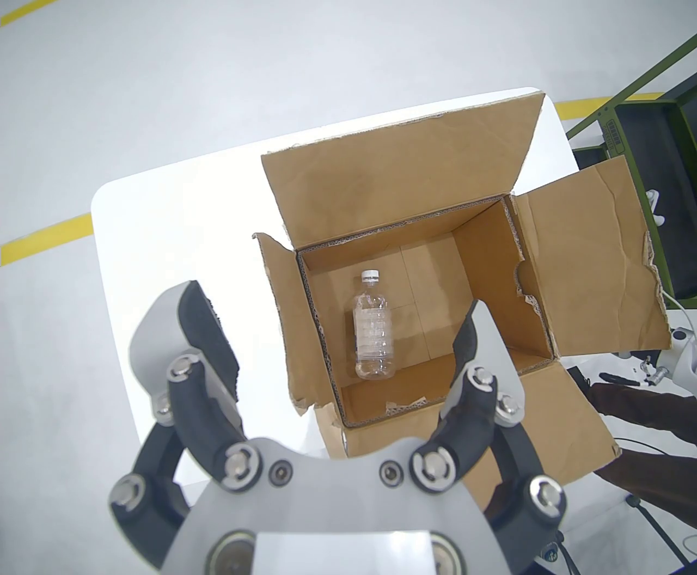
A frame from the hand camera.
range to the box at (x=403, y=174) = 11 in
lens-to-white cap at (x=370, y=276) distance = 18 in
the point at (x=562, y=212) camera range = 12 in
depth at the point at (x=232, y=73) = 46 in
